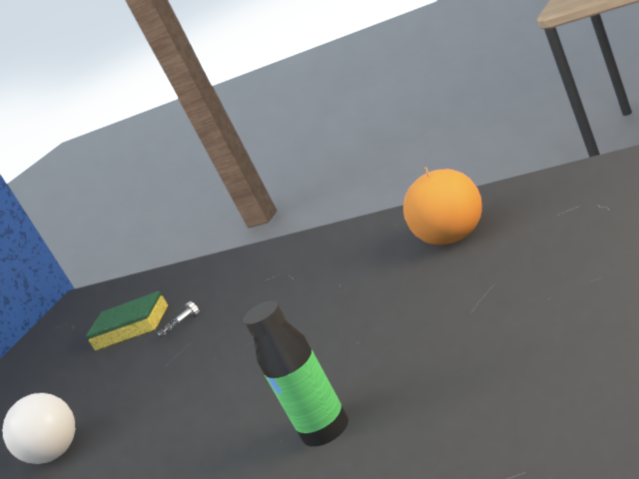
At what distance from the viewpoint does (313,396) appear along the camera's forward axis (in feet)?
2.252

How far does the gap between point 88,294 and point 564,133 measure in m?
1.815

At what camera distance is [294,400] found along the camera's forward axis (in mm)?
686

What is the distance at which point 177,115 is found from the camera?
5.736 meters

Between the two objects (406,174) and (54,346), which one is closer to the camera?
(54,346)

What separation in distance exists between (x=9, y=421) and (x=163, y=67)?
2.240 m

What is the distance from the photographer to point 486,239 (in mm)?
888

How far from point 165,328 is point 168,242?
2477mm

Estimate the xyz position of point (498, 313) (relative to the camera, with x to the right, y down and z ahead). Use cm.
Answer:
(15.6, 6.5, 75.7)

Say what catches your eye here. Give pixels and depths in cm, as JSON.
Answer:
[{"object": "sponge", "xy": [127, 320], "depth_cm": 106.0}, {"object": "ball", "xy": [39, 428], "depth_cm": 84.7}]

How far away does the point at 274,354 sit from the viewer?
0.672m

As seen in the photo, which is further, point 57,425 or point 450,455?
point 57,425

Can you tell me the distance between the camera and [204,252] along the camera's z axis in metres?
3.171

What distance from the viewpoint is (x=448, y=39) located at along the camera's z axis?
170.09 inches

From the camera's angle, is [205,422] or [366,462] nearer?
[366,462]

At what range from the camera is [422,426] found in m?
0.667

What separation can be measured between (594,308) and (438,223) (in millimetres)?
213

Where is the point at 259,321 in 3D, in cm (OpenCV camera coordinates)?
(-4.6, 6.3, 66.4)
